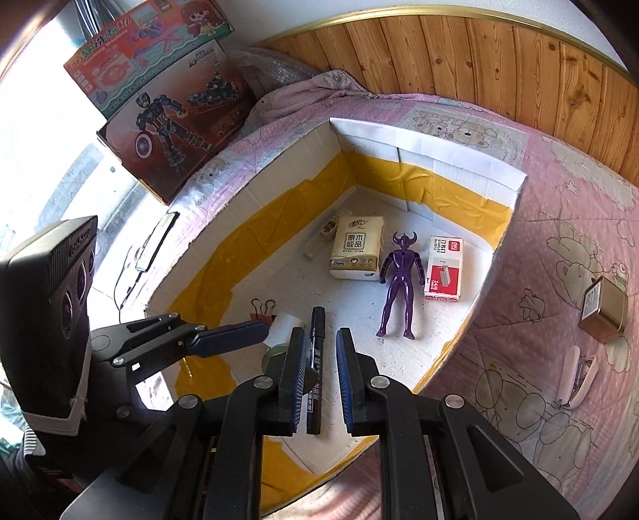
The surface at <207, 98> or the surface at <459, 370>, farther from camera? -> The surface at <207, 98>.
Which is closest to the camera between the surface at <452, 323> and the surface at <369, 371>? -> The surface at <369, 371>.
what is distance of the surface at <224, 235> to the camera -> 24.0 cm.
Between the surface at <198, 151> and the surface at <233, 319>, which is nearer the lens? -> The surface at <233, 319>.
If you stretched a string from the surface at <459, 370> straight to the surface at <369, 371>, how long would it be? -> 16.1 cm.
